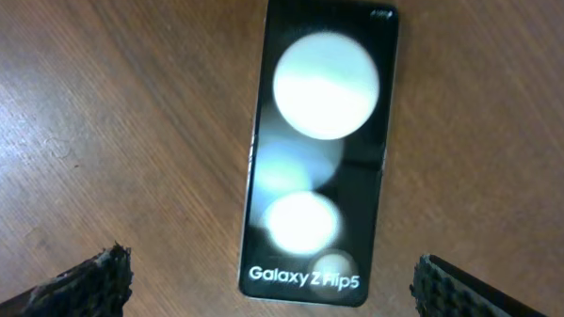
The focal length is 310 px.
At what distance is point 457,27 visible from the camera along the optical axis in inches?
6.89

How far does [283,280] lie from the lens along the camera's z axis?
16.3cm

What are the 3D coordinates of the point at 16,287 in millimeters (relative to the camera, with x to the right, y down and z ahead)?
(-147, 72, 165)

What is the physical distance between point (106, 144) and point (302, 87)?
112 millimetres

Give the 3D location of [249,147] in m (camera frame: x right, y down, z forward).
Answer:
(-0.018, -0.006, 0.170)

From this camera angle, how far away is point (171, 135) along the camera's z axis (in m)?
0.169

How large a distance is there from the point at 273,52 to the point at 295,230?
0.316 feet

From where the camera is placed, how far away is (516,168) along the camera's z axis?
0.176 m

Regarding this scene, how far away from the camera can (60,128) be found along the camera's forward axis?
16.6cm

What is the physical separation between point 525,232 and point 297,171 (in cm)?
13.8

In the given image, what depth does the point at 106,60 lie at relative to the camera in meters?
0.167

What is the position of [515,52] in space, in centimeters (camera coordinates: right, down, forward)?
(13.4, -6.1, 17.6)

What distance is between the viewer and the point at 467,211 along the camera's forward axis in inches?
6.89

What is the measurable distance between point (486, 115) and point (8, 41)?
0.271 m

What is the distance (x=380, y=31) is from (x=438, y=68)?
4.1cm

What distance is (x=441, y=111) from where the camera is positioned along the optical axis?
174mm

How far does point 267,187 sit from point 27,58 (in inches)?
5.92

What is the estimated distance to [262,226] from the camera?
163mm
